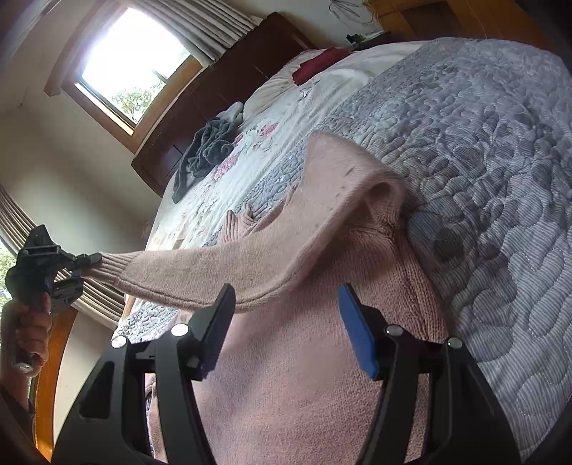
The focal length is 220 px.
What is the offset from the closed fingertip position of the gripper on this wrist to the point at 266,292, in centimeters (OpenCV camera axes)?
(-1.7, 0.9, 4.0)

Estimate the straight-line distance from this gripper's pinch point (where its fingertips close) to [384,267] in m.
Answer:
0.065

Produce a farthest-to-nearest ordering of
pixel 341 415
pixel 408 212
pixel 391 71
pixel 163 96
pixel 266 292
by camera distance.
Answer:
pixel 163 96 → pixel 391 71 → pixel 266 292 → pixel 408 212 → pixel 341 415

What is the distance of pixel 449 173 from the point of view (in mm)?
137

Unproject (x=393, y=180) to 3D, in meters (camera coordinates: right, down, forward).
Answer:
(0.073, -0.037, 0.136)

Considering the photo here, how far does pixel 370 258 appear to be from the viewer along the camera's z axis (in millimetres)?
148

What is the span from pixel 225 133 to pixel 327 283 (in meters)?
1.117

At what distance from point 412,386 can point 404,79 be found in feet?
1.363

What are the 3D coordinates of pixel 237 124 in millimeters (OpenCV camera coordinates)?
(-296, -650, 1160)

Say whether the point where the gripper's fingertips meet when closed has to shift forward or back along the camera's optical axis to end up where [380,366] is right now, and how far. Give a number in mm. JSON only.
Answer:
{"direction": "back", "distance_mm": 66}

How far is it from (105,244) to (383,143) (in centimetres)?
212.2

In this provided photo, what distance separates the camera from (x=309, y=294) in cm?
17.4

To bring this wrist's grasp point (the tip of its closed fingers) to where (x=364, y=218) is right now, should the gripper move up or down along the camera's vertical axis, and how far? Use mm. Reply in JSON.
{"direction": "up", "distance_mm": 49}

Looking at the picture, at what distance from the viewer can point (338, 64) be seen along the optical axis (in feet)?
2.372

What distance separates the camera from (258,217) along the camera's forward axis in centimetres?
39.9

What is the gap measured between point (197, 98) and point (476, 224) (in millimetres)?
1819

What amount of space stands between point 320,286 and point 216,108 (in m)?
1.675

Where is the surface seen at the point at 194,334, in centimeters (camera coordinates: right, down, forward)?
(-3.7, 4.0, 7.6)

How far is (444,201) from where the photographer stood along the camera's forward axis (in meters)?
0.129

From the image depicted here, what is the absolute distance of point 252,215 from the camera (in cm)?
41.7

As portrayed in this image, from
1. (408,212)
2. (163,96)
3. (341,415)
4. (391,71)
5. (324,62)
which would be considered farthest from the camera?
(163,96)

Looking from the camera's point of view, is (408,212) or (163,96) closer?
(408,212)

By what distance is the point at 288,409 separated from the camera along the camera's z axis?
0.119 meters

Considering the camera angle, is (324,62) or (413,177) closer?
(413,177)

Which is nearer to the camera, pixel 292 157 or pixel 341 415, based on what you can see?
pixel 341 415

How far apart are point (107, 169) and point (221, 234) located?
2109mm

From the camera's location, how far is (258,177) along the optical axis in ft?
1.703
